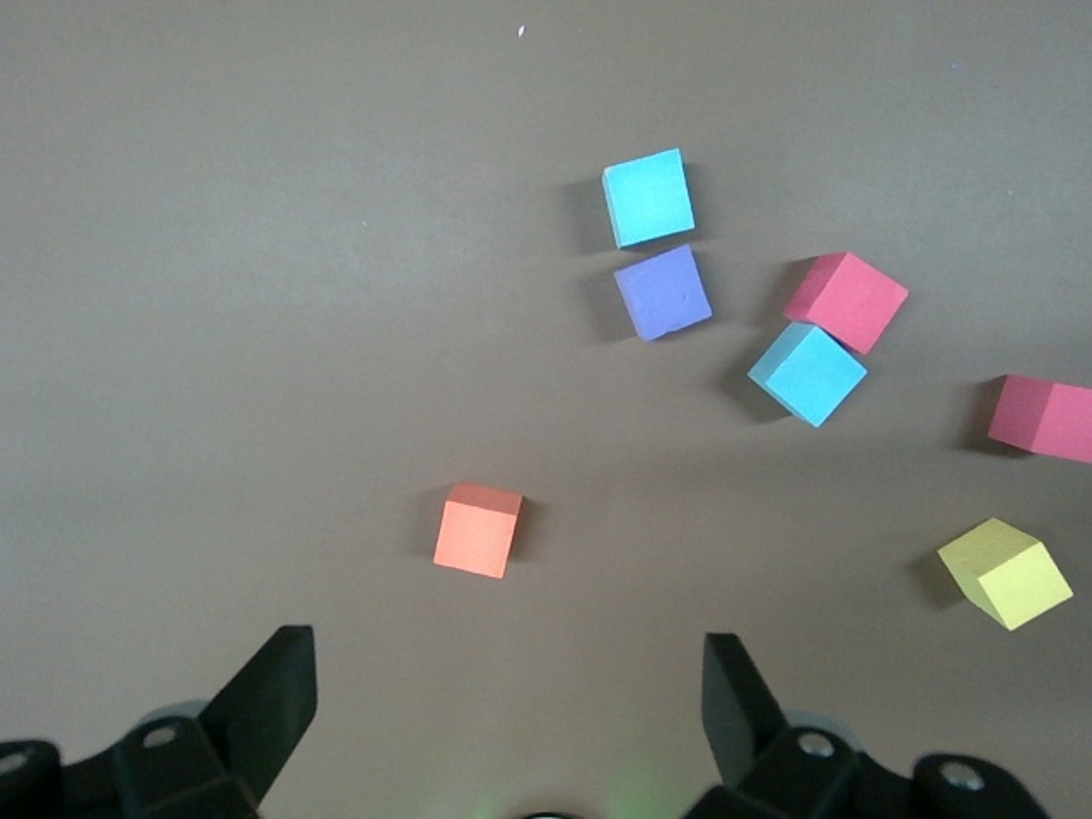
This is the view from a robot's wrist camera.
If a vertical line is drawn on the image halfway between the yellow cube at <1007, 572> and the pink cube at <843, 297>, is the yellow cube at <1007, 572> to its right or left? Right.
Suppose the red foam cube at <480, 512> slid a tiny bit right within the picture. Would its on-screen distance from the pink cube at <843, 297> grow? No.
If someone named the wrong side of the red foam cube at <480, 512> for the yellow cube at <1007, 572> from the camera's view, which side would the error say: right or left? Left.
